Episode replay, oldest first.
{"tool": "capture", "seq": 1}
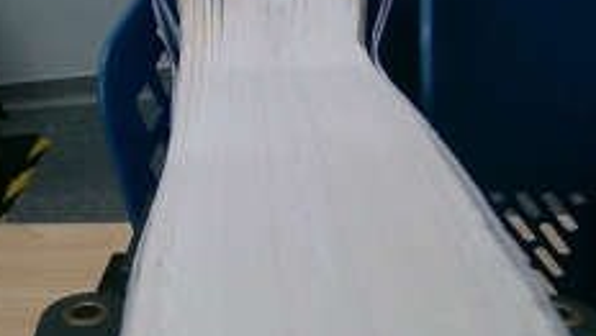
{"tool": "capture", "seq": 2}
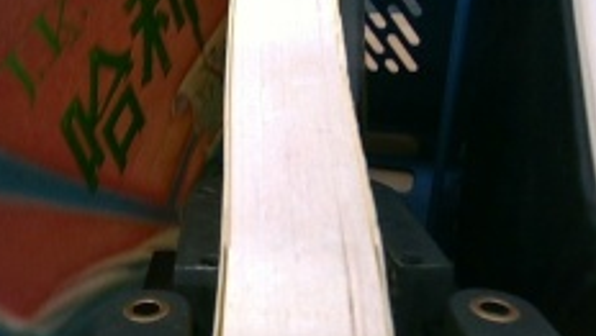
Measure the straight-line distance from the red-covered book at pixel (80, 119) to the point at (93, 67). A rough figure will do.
0.01 metres.
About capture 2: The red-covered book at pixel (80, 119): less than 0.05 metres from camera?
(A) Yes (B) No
(B) No
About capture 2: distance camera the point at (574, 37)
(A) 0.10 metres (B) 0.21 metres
(A) 0.10 metres
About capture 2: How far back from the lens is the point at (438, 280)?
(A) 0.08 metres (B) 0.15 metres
(A) 0.08 metres
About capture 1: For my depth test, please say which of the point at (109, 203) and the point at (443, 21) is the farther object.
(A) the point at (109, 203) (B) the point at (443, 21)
(A) the point at (109, 203)
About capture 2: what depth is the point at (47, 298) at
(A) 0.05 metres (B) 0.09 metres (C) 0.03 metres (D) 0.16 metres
(B) 0.09 metres
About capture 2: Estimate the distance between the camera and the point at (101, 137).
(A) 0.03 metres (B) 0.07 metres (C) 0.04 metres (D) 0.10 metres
(D) 0.10 metres
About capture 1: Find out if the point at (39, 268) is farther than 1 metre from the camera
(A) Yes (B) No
(B) No
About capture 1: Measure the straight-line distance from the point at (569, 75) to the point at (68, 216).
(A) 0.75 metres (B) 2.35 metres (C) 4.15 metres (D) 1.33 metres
(D) 1.33 metres
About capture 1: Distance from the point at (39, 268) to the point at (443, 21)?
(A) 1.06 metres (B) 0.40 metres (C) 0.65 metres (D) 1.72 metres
(B) 0.40 metres
